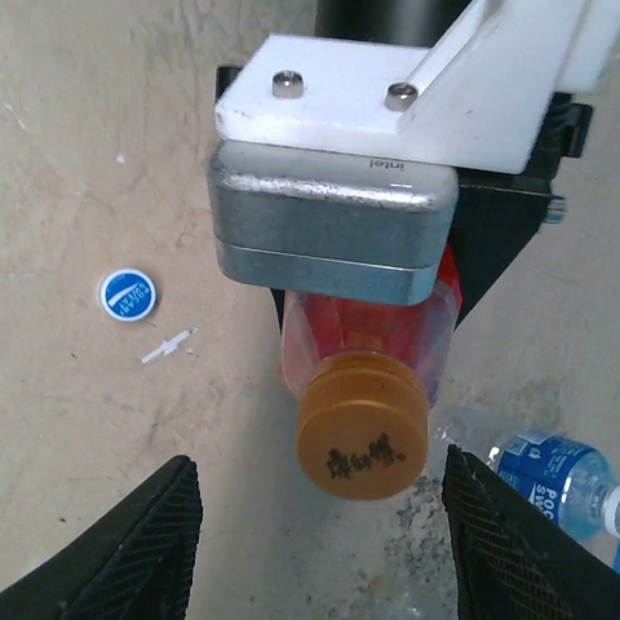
**If you swept your eyes up from the bottom edge of the picture, which of the orange-brown cap seen at 363,407 or the blue cap seen at 128,291 would you come to first?
[A] the orange-brown cap
[B] the blue cap**
A

**Would the blue cap seen at 128,291 need a longer hook than the orange-brown cap seen at 363,407 to pull it in to the camera?
[A] no
[B] yes**
B

**Would it be false to say the blue cap seen at 128,291 is to the right of the orange-brown cap seen at 363,407 from the camera's view?
[A] no
[B] yes**
B

**To slide the blue cap seen at 128,291 toward the orange-brown cap seen at 363,407, which way should I push it, left or right, from the camera's view?
[A] right
[B] left**
A

